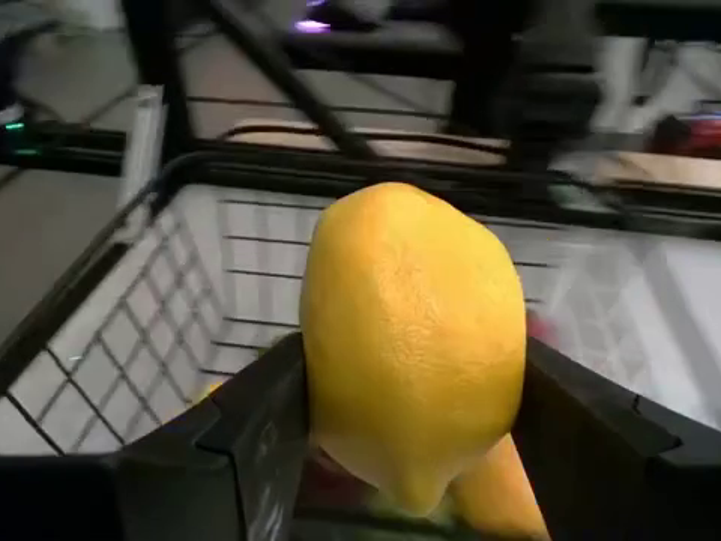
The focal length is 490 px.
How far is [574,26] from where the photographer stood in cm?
39.4

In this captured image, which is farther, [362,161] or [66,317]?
[362,161]

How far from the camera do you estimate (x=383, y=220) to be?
3.69 inches

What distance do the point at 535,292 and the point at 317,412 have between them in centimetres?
34.6

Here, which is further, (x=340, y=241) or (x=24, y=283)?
(x=24, y=283)

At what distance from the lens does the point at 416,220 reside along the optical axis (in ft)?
0.314

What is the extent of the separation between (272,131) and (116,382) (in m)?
0.370

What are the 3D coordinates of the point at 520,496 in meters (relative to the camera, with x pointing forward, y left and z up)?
(0.210, -0.069, -0.098)

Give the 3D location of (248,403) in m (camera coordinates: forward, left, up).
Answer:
(0.072, 0.017, -0.020)

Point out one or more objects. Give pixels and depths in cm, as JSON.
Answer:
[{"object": "yellow lemon", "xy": [416, 349], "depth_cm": 8.2}]

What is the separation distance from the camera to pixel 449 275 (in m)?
0.089

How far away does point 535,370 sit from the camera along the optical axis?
8.8 centimetres

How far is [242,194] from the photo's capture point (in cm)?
50.8

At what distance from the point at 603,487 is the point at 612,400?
0.012 meters

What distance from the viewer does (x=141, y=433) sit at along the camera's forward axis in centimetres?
29.4

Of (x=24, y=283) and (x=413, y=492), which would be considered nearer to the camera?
(x=413, y=492)

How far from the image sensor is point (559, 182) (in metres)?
0.460

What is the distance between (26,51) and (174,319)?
8.562ft
